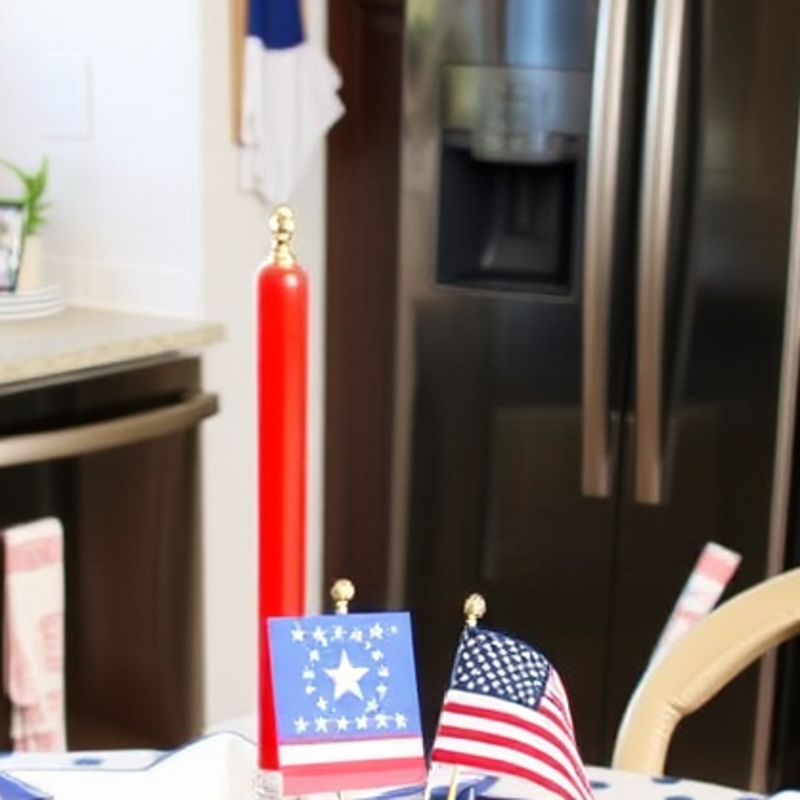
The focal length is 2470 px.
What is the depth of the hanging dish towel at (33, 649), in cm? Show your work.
Endpoints: (32, 521), (35, 752)
Physical span: about 32.9 cm
Apparent span = sqrt((35 - 32)^2 + (752 - 521)^2) = 231 px
Depth = focal length * physical span / apparent span = 2470 * 32.9 / 231 = 351.8 cm
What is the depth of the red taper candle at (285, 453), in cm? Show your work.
Endpoints: (278, 209), (278, 766)
Physical span: about 26.6 cm
Apparent span = 766 - 209 = 557 px
Depth = focal length * physical span / apparent span = 2470 * 26.6 / 557 = 118.0 cm
